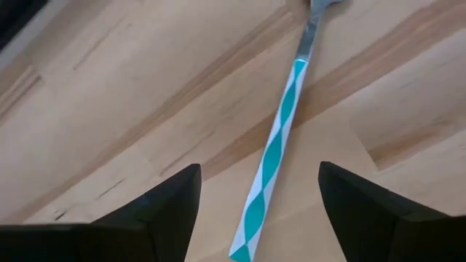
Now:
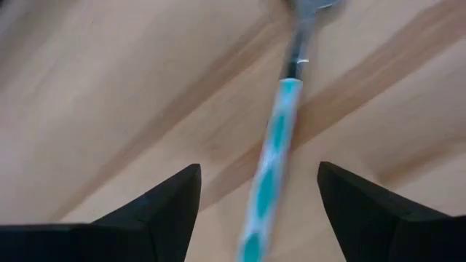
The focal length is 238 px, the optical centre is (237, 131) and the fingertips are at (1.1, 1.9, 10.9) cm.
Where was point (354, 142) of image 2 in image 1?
[353, 120]
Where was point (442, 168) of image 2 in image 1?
[432, 148]
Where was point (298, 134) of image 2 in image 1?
[305, 110]
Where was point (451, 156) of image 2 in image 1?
[441, 137]
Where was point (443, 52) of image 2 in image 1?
[438, 44]
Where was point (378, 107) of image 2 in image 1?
[377, 90]
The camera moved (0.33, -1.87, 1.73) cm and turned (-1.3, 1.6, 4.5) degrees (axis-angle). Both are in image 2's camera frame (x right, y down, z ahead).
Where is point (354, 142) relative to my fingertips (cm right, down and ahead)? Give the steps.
In image 1: (353, 120)
Lens distortion: small
With the camera's turn undone = (353, 120) rotated by (1.3, -1.6, -4.5) degrees = (344, 106)
Shift in y = 106 - 142 = -36 px
Pixels from centre = 106 - 131 = -25 px
Depth = (focal length * move down - pixels from centre * move ahead) / shift = (238 * (-1.87) - (-25) * 1.73) / (-36) = (-445.06 - (-43.25)) / (-36) = -401.81 / (-36) = 11.2 cm
Right of the camera = (x - centre x) * depth / focal length = (354 - 237) * 11.2 / 238 = 5.5 cm
Down from the camera = (y - centre y) * depth / focal length = (142 - 131) * 11.2 / 238 = 0.5 cm
From the fingertips = (right, down, depth) - fingertips = (5.5, 0.5, 11.2) - (1.1, 1.9, 10.9) = (4.4, -1.4, 0.3) cm
Would closing now pinch that exact spot? maybe
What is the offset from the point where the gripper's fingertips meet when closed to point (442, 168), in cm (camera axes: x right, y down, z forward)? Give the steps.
In image 1: (432, 148)
Lens distortion: small
With the camera's turn undone = (432, 148) rotated by (1.3, -1.6, -4.5) degrees = (422, 128)
Shift in y = 128 - 168 = -40 px
Pixels from centre = 128 - 131 = -3 px
Depth = (focal length * move down - pixels from centre * move ahead) / shift = (238 * (-1.87) - (-3) * 1.73) / (-40) = (-445.06 - (-5.19)) / (-40) = -439.87 / (-40) = 11.0 cm
Right of the camera = (x - centre x) * depth / focal length = (442 - 237) * 11.0 / 238 = 9.5 cm
Down from the camera = (y - centre y) * depth / focal length = (168 - 131) * 11.0 / 238 = 1.7 cm
From the fingertips = (right, down, depth) - fingertips = (9.5, 1.7, 11.0) - (1.1, 1.9, 10.9) = (8.4, -0.2, 0.1) cm
Would closing now pinch that exact spot? no
